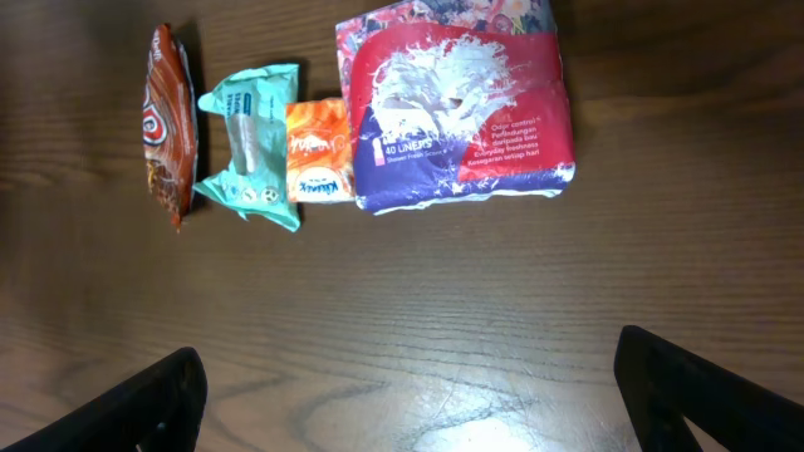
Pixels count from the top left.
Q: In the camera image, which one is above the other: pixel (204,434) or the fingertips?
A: The fingertips appear above pixel (204,434) in the camera image.
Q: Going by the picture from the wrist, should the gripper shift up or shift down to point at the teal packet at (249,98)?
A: It has to go up to point at the teal packet at (249,98).
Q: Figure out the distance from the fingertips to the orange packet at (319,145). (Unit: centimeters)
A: My estimate: 21.7 centimeters.
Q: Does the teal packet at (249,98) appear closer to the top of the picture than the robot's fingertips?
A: Yes.
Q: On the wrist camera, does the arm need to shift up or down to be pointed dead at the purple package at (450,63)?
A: Needs to go up.
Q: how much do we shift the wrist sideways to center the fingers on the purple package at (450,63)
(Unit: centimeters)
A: 2.8 centimeters right.
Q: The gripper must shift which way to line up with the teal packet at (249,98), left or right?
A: Hmm, left.
